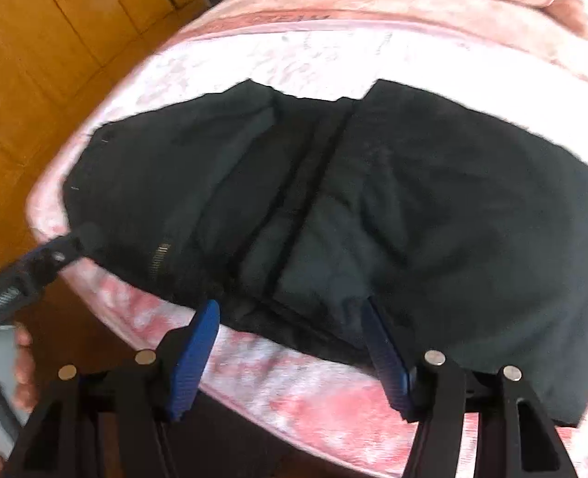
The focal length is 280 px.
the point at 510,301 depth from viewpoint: 5 in
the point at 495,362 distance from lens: 5 in
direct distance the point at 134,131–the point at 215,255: 9 in
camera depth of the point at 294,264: 7 in
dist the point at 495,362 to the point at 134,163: 15 in
